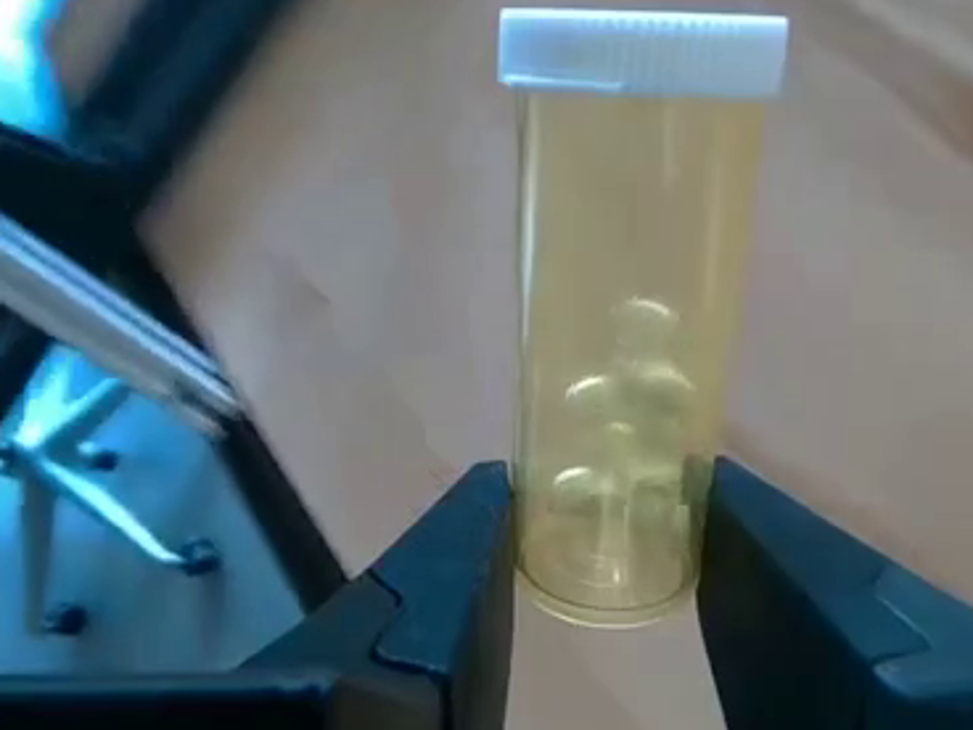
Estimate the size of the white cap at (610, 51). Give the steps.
Real size ~ 2.8 cm
Endpoints: (502, 47), (784, 58)
Apparent size = sqrt((784 - 502)**2 + (58 - 47)**2) = 282 px
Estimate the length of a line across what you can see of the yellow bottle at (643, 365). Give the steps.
Real size ~ 6.7 cm
Endpoints: (643, 14), (643, 622)
Apparent size = 622 - 14 = 608 px
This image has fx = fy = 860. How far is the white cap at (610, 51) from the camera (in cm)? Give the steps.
Distance = focal length * real size / apparent size = 860 * 2.8 / 282 = 8.5 cm
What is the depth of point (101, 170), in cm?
34.8
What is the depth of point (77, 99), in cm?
38.2
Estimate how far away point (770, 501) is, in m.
0.091
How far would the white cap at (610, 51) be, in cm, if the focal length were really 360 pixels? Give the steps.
Distance = focal length * real size / apparent size = 360 * 2.8 / 282 = 3.6 cm
